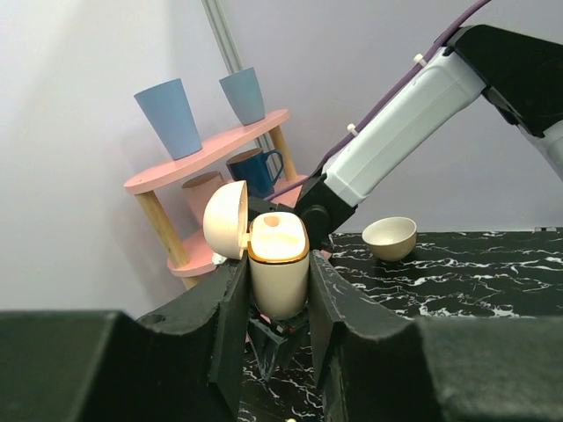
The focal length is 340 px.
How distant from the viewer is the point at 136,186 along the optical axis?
1.769ft

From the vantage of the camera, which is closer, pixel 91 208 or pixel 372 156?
pixel 372 156

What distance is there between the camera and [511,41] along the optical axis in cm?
29.0

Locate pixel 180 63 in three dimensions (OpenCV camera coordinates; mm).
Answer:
(-242, -357, 807)

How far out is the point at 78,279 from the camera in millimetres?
610

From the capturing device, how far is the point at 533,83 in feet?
0.982

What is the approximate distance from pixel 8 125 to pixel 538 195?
3.248 ft

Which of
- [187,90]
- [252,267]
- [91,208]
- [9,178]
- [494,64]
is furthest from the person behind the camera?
[187,90]

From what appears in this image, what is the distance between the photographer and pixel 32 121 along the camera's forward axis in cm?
56.4

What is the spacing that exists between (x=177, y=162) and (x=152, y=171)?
0.151 feet

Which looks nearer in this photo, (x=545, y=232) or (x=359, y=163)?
(x=359, y=163)

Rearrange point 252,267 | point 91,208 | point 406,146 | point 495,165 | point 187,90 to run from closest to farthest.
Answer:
1. point 252,267
2. point 406,146
3. point 91,208
4. point 495,165
5. point 187,90

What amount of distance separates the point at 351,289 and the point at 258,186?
644 millimetres

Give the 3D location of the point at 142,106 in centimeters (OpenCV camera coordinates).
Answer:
(-24.6, -18.8, 59.5)

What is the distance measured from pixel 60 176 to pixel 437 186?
78.2 cm

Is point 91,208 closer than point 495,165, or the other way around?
point 91,208

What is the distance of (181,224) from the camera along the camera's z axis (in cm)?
77.6

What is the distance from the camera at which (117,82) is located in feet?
2.238

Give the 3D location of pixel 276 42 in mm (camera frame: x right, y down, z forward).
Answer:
(-15, -425, 843)

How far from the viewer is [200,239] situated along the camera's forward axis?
700 millimetres

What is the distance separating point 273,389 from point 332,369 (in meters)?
0.541

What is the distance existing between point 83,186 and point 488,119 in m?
0.798

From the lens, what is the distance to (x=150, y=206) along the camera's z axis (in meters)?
0.562
